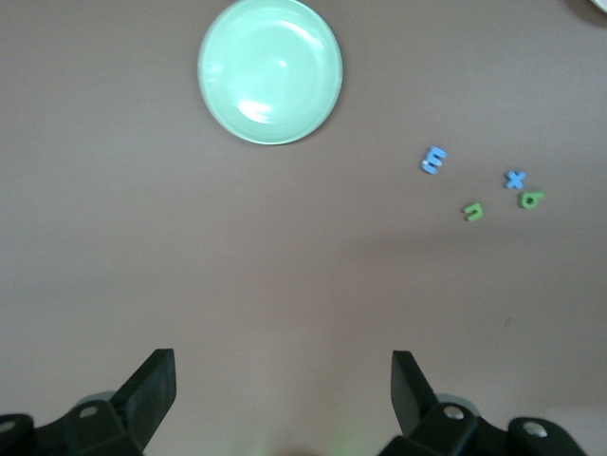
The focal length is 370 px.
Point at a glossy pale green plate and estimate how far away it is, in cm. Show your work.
Location: (270, 57)
Endpoints: (198, 72), (341, 72)
Size in pixels = 341 - 198 = 143 px
Real size ~ 20.3 cm
Depth = focal length * real size / size in pixels = 370 * 20.3 / 143 = 52.5 cm
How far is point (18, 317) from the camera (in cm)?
63.6
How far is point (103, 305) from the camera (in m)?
0.627
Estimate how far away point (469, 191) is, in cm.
57.0
